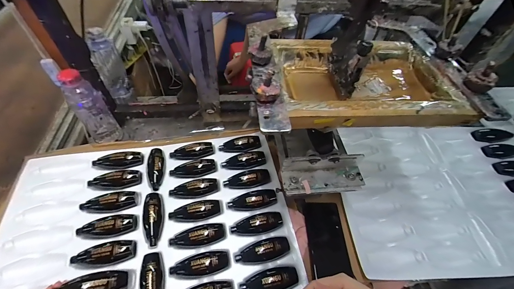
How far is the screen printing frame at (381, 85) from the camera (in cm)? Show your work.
Endpoints: (287, 110), (476, 110)
Physical size ~ 26.4 cm
Size in pixels = 476 - 287 = 189 px
Focal length ~ 230 px
Distance from the camera = focal length * physical size / size in pixels = 230 * 26.4 / 189 = 32.1 cm
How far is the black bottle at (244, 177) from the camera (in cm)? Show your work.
Endpoints: (223, 184), (270, 176)
Physical size ~ 10.6 cm
Size in pixels = sqrt((270 - 223)**2 + (184 - 176)**2) = 48 px
Distance from the camera = focal length * physical size / size in pixels = 230 * 10.6 / 48 = 50.8 cm
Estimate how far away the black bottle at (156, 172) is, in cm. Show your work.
Endpoints: (156, 148), (156, 191)
Physical size ~ 9.5 cm
Size in pixels = 191 - 148 = 43 px
Distance from the camera = focal length * physical size / size in pixels = 230 * 9.5 / 43 = 50.8 cm
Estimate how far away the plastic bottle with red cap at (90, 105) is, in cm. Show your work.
Endpoints: (63, 69), (114, 141)
Physical size ~ 19.8 cm
Size in pixels = sqrt((114 - 63)**2 + (141 - 69)**2) = 88 px
Distance from the camera = focal length * physical size / size in pixels = 230 * 19.8 / 88 = 51.8 cm
